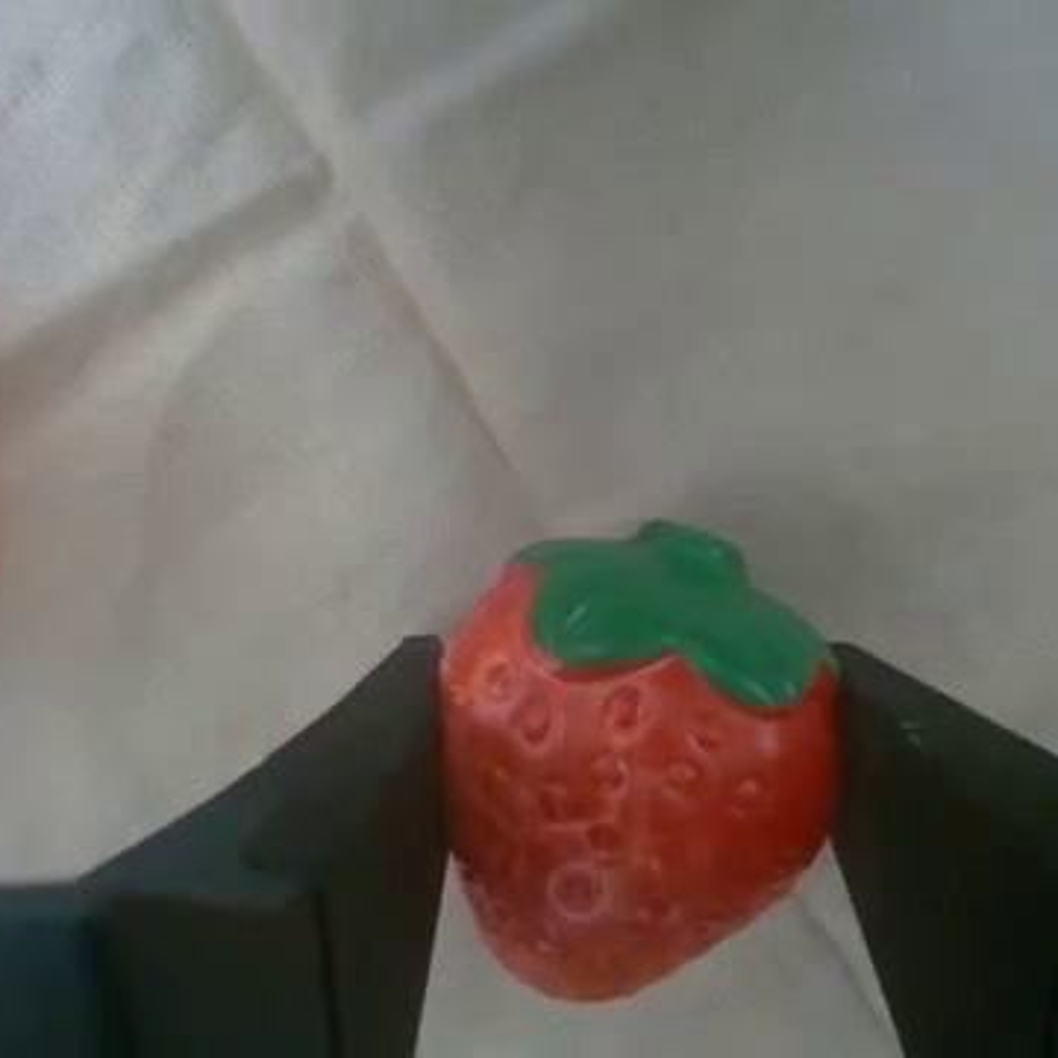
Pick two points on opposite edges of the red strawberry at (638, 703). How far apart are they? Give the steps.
Actual span ≈ 4.3 cm
Edges: (631, 537), (652, 980)
Span in the image = √((652 − 631)² + (980 − 537)²) = 443 px
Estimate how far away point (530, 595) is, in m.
0.093
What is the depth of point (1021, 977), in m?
0.069
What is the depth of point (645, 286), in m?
0.119
